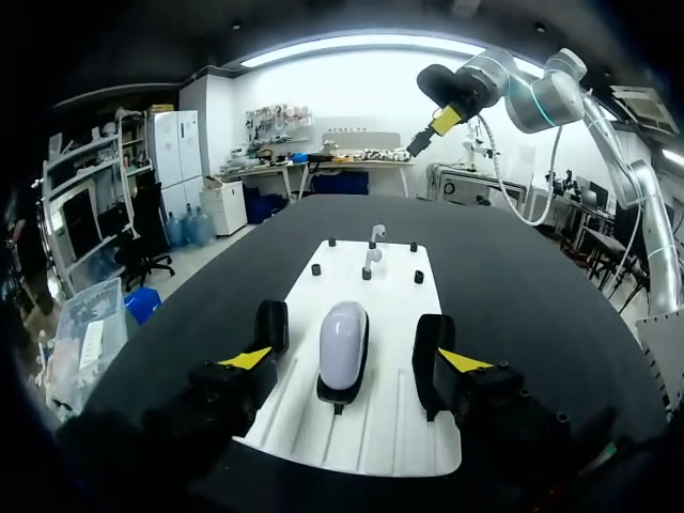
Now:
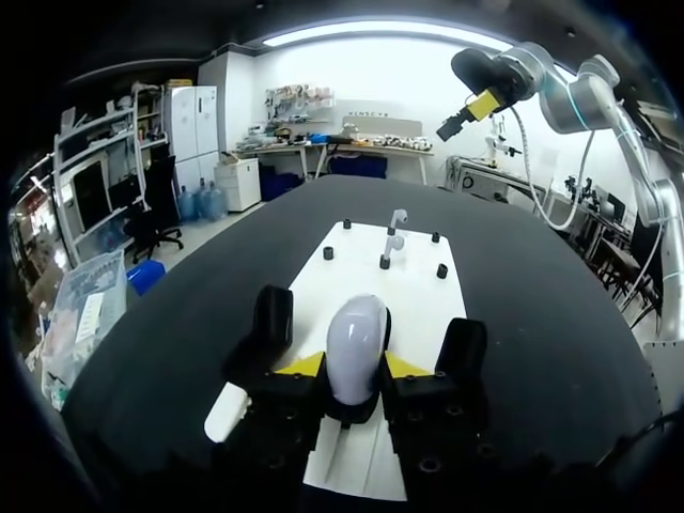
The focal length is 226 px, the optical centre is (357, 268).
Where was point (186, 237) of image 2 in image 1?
[177, 264]
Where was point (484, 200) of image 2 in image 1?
[463, 206]
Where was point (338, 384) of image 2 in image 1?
[328, 372]
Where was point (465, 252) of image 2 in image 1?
[442, 258]
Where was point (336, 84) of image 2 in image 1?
[313, 103]
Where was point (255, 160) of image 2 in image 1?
[239, 183]
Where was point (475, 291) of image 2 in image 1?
[451, 291]
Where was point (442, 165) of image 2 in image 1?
[423, 173]
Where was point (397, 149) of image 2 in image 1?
[377, 162]
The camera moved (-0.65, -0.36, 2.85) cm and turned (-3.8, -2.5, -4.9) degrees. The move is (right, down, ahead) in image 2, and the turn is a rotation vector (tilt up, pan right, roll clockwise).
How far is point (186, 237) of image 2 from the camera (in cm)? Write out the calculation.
Match in image 1: (177, 264)
Lens distortion: too large to triangulate
Depth ≈ 191.6 cm
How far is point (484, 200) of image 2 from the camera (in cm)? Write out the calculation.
Match in image 1: (463, 206)
Lens distortion: too large to triangulate
Depth ≈ 55.2 cm
